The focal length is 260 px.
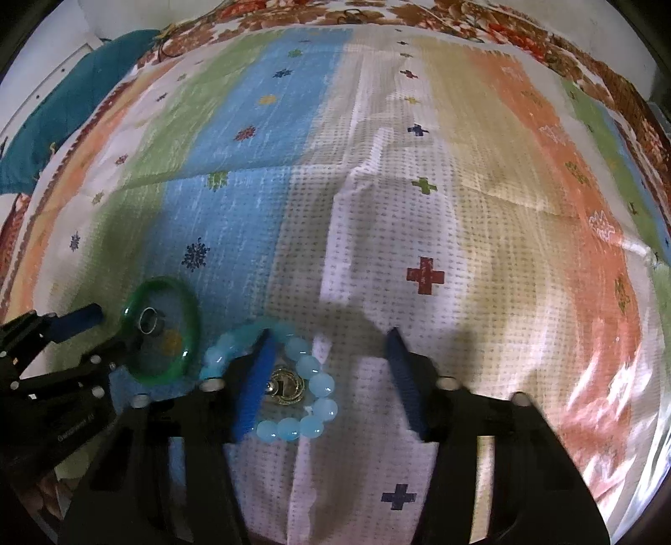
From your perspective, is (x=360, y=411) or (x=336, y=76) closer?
(x=360, y=411)

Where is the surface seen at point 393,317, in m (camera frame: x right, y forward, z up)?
(0.028, 0.121, -0.021)

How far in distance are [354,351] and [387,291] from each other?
0.109 feet

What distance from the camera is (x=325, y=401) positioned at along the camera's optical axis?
0.358 feet

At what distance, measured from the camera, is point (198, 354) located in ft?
0.411

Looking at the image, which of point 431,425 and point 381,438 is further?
point 381,438

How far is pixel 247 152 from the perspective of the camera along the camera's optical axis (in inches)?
6.84

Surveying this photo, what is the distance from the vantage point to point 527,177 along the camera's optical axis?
5.74 inches

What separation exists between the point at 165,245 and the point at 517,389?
239 mm

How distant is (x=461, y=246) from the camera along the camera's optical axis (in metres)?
0.130

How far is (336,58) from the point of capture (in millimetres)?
227

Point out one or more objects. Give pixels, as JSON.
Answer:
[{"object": "bangle", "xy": [162, 331]}, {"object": "bead bracelet", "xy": [294, 377]}]

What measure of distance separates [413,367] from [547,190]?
7.04 inches

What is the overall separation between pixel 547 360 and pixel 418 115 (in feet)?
0.655

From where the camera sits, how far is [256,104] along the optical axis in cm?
20.1

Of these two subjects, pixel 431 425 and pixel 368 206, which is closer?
pixel 431 425

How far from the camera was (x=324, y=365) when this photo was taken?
116 mm

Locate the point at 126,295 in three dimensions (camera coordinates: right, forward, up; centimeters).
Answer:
(-15.2, 14.3, -1.6)
